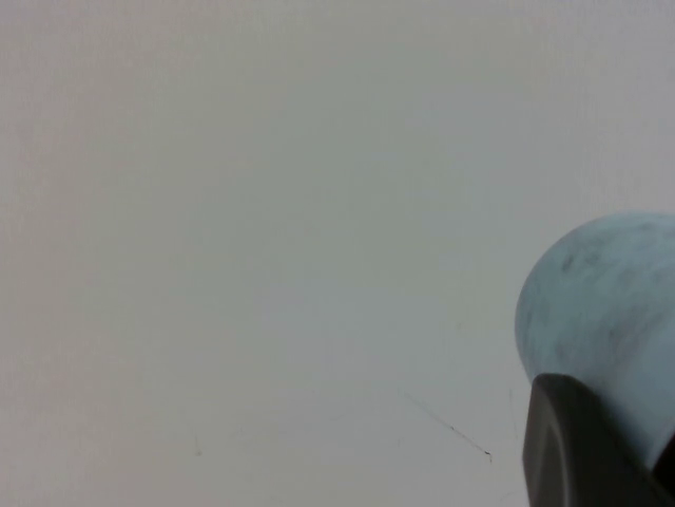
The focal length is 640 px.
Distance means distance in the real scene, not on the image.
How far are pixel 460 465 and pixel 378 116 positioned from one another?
26.7 centimetres

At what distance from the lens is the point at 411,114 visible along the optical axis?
0.42 meters

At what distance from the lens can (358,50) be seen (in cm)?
40.5

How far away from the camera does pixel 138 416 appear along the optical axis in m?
0.42

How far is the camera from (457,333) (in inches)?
18.45

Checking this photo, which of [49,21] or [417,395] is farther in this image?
[417,395]

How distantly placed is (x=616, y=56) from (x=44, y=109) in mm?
370

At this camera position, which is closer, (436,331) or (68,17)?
(68,17)

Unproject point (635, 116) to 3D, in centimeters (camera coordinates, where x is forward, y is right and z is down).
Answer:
(45.5, 20.8, -10.1)

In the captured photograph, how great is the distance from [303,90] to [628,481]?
0.36 m

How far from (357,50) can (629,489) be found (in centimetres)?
36.6

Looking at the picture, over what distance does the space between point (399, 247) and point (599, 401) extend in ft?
1.13

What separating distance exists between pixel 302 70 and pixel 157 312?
0.591 feet

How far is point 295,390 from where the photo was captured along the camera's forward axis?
0.45m

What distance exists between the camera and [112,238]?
1.323ft

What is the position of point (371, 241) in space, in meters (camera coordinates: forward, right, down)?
(0.442, 0.022, -0.013)

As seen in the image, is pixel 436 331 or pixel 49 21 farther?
pixel 436 331

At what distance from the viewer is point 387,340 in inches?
18.14

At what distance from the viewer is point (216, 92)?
15.53 inches

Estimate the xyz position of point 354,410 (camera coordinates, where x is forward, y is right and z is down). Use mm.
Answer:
(465, 11, 109)

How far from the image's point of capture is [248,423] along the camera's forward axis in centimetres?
44.6
